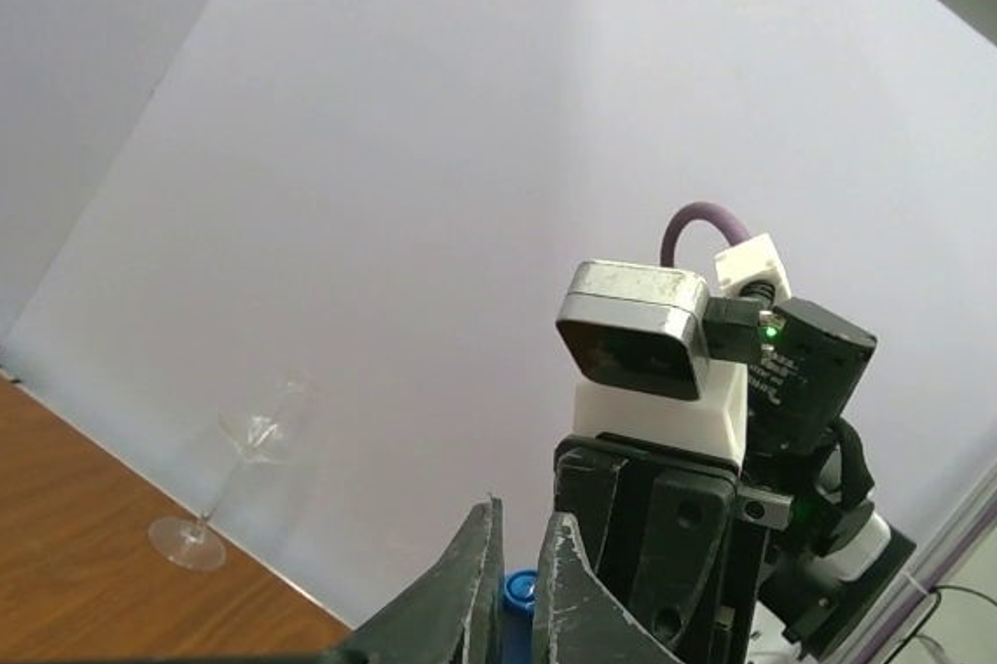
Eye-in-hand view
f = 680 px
fingertips → the small blue cap at pixel column 521, row 584 - 1.6 centimetres.
